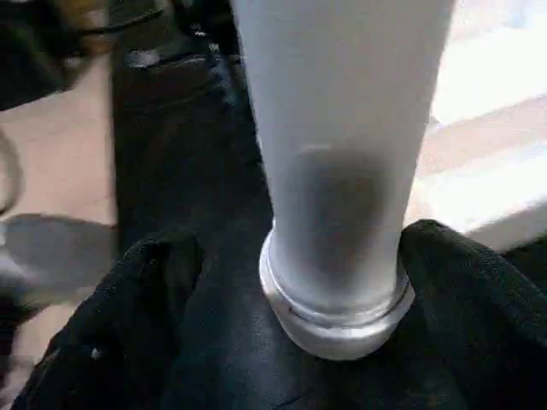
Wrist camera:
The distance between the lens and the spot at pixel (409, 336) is 18 centimeters.
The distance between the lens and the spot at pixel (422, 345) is 17 centimeters.
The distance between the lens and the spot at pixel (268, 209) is 24 centimeters.
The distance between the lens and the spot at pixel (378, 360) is 17 centimeters.
